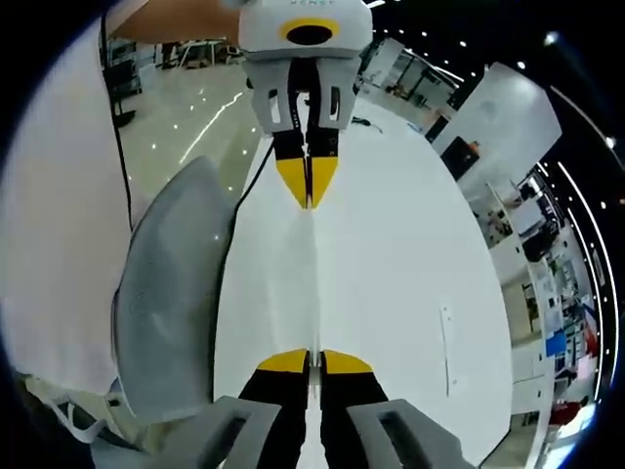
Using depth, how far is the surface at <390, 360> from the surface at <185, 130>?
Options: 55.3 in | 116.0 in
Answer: 116.0 in
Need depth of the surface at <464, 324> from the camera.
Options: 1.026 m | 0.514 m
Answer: 0.514 m
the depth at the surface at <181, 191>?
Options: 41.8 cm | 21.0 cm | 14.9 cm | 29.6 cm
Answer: 29.6 cm
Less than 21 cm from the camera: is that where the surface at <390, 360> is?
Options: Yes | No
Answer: No
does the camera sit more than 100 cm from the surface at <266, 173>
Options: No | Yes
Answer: No
